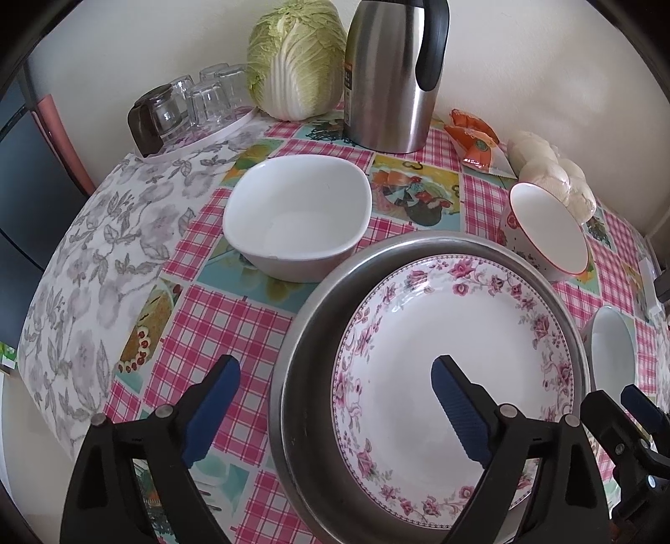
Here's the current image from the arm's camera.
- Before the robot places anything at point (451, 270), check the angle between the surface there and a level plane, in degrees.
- 54 deg.
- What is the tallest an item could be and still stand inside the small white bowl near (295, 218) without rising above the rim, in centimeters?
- 6 centimeters.
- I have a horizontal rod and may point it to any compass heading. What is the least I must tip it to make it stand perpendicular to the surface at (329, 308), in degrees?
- 69 deg.
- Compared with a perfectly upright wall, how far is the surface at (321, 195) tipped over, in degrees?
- 2 deg.
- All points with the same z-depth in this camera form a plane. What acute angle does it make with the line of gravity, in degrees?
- 60 deg.
